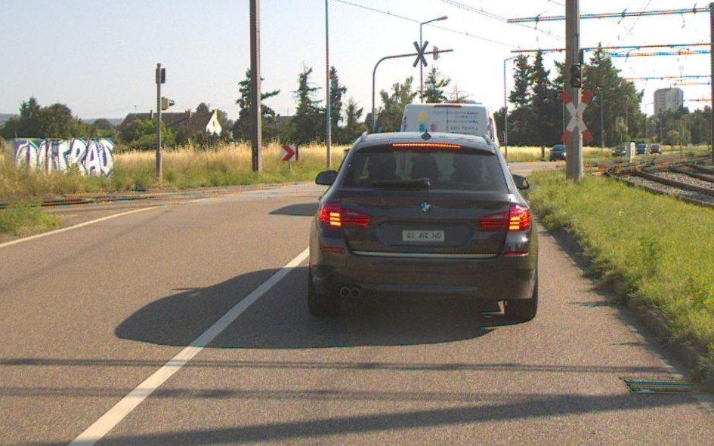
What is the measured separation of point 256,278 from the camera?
12.5 m

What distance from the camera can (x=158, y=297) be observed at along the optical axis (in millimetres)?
11027

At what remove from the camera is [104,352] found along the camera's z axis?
27.7 feet

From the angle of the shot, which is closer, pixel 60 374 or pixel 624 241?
pixel 60 374

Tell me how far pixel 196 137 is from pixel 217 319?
1225 inches

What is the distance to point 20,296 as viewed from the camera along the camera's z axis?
434 inches

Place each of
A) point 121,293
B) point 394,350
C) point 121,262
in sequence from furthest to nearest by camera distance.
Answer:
point 121,262 > point 121,293 > point 394,350

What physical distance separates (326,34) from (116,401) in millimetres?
43466

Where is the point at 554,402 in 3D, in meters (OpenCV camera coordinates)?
(1.12, 0.97, 6.94)

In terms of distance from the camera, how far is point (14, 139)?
3194cm

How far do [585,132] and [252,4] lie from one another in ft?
46.7

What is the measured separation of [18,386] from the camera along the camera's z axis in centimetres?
736

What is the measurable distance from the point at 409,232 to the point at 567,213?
9607 mm

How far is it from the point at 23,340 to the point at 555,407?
13.1 feet

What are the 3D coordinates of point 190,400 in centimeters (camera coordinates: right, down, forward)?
(-93, 95, 705)

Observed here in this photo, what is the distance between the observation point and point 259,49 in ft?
130

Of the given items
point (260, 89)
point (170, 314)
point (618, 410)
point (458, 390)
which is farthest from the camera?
point (260, 89)

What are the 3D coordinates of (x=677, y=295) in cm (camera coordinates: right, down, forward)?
(259, 56, 978)

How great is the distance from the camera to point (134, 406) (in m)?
6.83

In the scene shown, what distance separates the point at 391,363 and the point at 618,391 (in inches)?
63.0

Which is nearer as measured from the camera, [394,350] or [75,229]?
[394,350]

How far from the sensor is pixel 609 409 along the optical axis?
6819 millimetres

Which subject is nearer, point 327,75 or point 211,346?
point 211,346
